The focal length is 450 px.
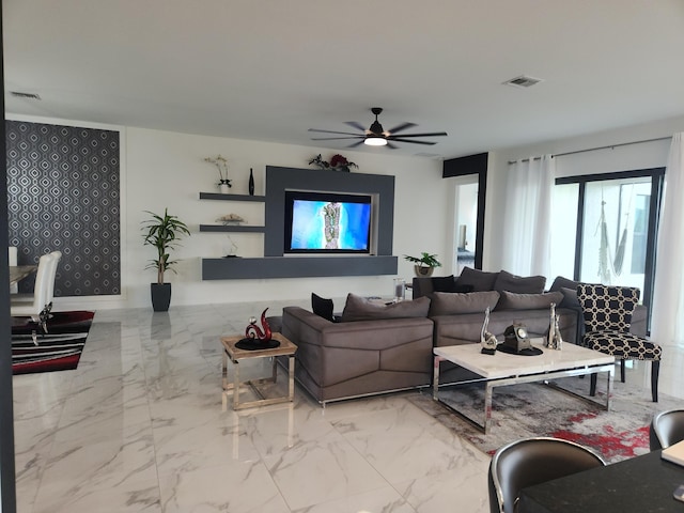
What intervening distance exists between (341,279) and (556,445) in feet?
23.7

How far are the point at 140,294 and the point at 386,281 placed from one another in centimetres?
450

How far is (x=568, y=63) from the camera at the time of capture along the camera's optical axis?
3826mm

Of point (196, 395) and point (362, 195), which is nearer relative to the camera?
point (196, 395)

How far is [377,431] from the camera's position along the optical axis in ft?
10.1

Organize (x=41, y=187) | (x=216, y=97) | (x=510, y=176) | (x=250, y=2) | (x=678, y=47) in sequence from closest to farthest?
(x=250, y=2)
(x=678, y=47)
(x=216, y=97)
(x=41, y=187)
(x=510, y=176)

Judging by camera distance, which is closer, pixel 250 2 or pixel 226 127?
pixel 250 2

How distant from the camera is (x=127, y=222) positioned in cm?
698

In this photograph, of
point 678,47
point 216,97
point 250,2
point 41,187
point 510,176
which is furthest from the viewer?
point 510,176

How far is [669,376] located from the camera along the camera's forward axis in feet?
14.7

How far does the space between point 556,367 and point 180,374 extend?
3120 mm

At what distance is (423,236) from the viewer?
9.38m

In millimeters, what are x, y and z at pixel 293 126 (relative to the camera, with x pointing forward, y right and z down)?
(6480, -693, -1851)

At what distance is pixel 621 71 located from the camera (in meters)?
3.99

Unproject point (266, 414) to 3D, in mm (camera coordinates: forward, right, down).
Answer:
(3318, -550, 1151)

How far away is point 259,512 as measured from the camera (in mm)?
2182

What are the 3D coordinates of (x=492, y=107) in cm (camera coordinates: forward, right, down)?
(527, 174, -173)

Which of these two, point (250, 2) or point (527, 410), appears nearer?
point (250, 2)

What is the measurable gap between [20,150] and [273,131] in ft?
11.5

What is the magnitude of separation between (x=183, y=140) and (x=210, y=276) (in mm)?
2203

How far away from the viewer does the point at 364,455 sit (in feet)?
9.00

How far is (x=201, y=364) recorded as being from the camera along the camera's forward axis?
14.4 ft

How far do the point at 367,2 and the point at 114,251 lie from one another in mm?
5632
